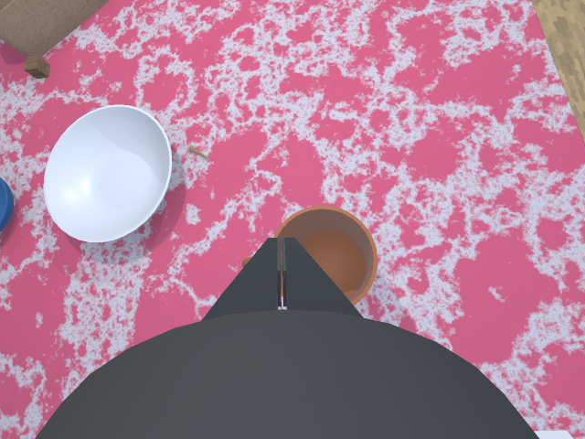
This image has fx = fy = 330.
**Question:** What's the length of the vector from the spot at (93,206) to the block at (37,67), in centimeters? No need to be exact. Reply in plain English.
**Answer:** Straight-line distance, the spot at (93,206) to the block at (37,67): 24 cm.

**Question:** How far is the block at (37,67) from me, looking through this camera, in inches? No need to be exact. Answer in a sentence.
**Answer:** The block at (37,67) sits 19 in from the camera.

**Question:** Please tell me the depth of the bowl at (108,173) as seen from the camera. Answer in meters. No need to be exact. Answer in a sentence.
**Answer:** From the lens, the bowl at (108,173) is about 0.44 m away.

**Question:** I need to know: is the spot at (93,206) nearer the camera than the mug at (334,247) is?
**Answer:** no

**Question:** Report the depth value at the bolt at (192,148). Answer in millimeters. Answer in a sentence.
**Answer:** From where the picture was taken, the bolt at (192,148) is about 422 mm away.

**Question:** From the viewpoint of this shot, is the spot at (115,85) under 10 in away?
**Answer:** no

